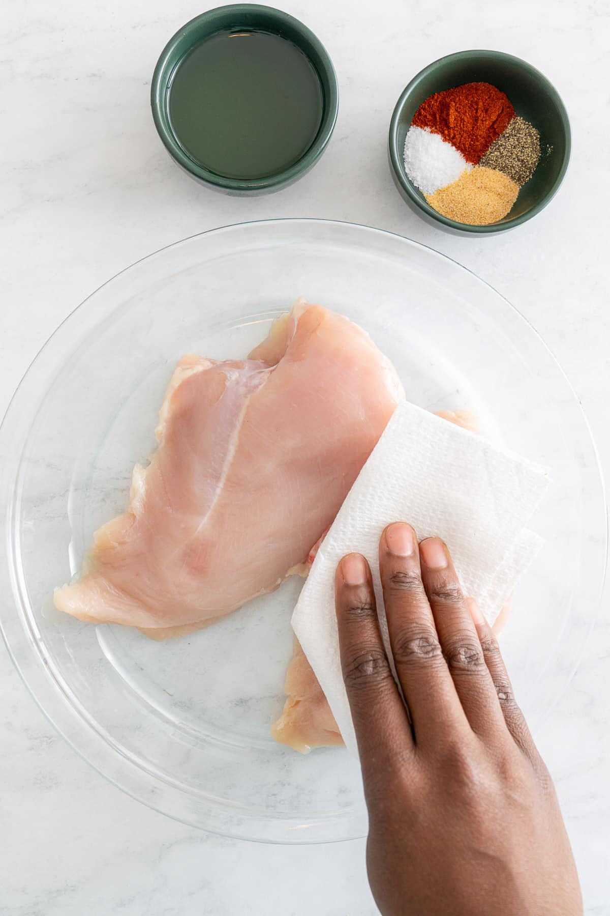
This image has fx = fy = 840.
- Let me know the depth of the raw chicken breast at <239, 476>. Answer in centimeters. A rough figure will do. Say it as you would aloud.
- Thirty-three centimetres.
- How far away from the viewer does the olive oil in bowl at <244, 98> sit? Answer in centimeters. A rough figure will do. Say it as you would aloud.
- Thirty-four centimetres.
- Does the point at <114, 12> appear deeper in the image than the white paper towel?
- Yes.
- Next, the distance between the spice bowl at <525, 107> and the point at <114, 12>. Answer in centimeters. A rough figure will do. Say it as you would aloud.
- Eighteen centimetres.
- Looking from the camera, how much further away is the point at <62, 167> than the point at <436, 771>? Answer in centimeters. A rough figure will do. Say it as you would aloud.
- Nine centimetres.
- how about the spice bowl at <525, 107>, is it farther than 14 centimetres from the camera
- Yes.
